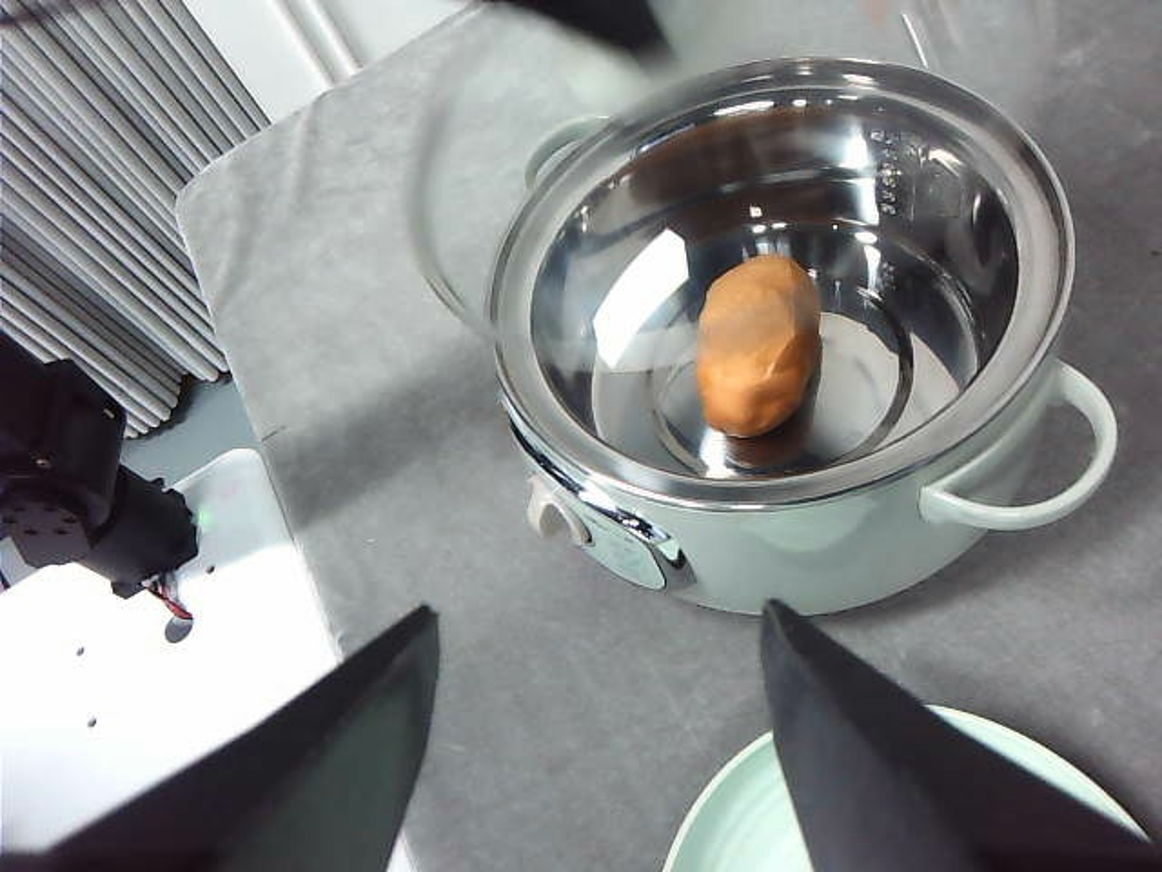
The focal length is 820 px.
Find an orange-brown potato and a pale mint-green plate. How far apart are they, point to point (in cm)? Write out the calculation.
Orange-brown potato: at (759, 313), depth ≈ 36.9 cm
Pale mint-green plate: at (739, 825), depth ≈ 35.2 cm
Difference in the image plane ≈ 22.2 cm
Depth difference = 36.9 − 35.2 = 1.7 cm
Total distance = √(difference in the image plane² + depth difference²) = √(22.2² + 1.7²) = 22.3 cm
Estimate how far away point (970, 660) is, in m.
0.37
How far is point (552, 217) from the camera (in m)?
0.41
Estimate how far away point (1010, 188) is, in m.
0.33
